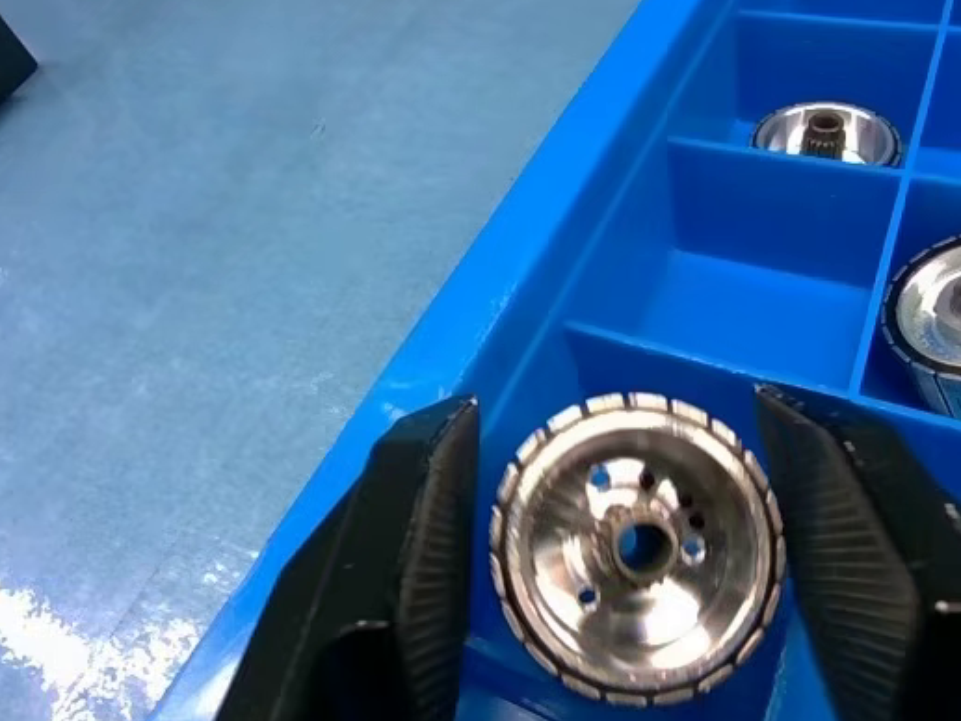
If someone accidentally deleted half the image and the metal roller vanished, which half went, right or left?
Right
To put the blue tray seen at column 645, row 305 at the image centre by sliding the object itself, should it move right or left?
Left
